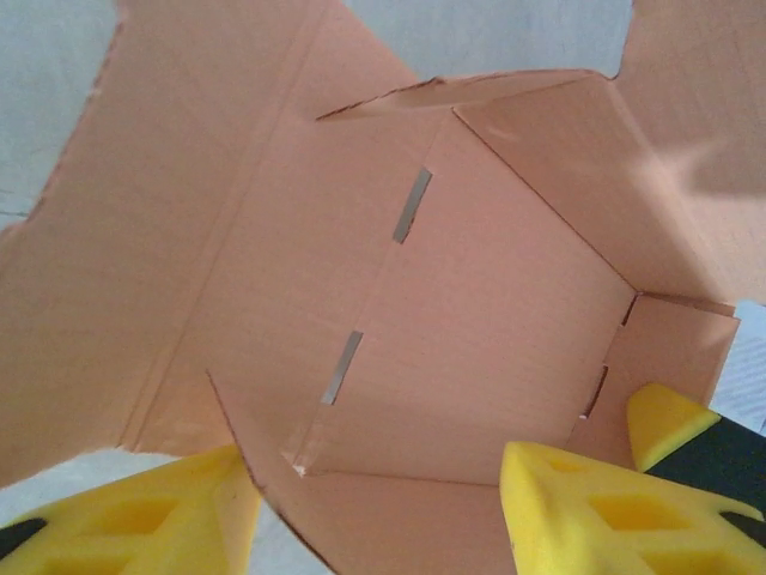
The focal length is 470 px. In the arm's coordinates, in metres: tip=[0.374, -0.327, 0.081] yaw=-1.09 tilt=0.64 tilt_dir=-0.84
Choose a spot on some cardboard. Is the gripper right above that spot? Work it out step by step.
Cardboard: at (213, 236)
Spot straight below the gripper: (276, 373)
Gap right in the picture ≈ -0.014 m
Gap up in the picture ≈ 0.041 m
Picture right, in the arm's axes = (cos(yaw), sin(yaw)) = (cos(-1.09), sin(-1.09)) = (0.462, -0.887)
Picture up, in the arm's axes = (-sin(yaw), cos(yaw)) = (0.887, 0.462)
Move = gap right · picture right + gap up · picture up = -0.014 · (0.462, -0.887) + 0.041 · (0.887, 0.462) = (0.030, 0.031) m
Goal = tip + move = (0.374, -0.327) + (0.030, 0.031) = (0.404, -0.296) m
Length of the move = √(0.030² + 0.031²) = 0.043 m
Lined up (within 0.02 m)? 0.043 ≥ 0.02, so no
